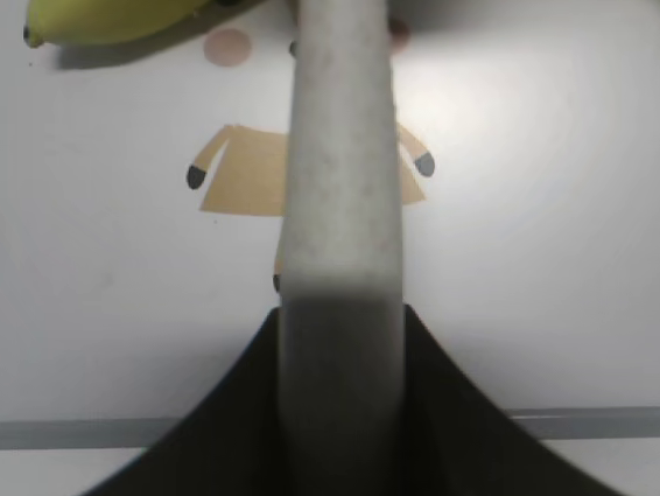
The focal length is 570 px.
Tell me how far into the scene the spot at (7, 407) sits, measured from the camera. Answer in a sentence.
The spot at (7, 407) lies at roughly 17.1 centimeters from the camera.

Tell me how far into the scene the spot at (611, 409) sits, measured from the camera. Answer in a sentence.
From the lens, the spot at (611, 409) is about 14.7 centimeters away.

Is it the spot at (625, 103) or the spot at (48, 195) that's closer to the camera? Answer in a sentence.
Measured from the camera, the closer of the spot at (625, 103) and the spot at (48, 195) is the spot at (625, 103).

